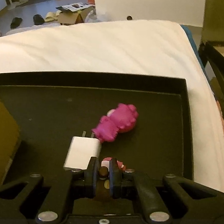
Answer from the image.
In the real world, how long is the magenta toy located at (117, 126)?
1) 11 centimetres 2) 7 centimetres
2
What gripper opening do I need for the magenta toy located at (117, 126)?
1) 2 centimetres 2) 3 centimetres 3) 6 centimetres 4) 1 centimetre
2
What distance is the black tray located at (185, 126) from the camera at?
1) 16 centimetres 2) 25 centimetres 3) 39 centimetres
2
